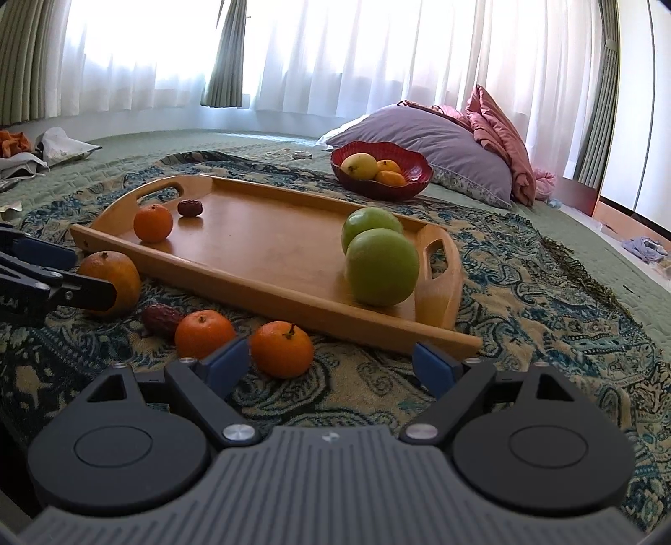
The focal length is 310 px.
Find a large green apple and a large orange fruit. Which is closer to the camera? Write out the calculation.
Large green apple: pixel (381, 260), depth ≈ 21.6 cm
Large orange fruit: pixel (283, 352), depth ≈ 16.5 cm
Depths: 16.5 < 21.6
Closer to the camera: large orange fruit
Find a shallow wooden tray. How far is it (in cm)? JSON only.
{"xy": [262, 250], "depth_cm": 29.8}
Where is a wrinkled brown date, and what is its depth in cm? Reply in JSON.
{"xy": [189, 208], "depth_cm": 33.5}
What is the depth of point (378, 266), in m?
0.216
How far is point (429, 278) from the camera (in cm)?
28.1
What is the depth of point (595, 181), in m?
1.234
